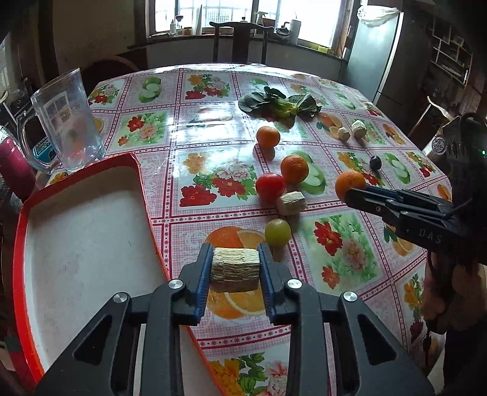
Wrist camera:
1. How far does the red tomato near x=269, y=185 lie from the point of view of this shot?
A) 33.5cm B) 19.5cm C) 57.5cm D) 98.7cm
B)
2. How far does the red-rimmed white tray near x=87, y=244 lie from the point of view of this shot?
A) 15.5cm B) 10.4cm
A)
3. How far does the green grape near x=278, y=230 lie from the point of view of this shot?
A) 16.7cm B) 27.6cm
A)
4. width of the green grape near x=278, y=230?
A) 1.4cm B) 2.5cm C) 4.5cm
B)
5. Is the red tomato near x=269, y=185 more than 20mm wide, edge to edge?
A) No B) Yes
B)
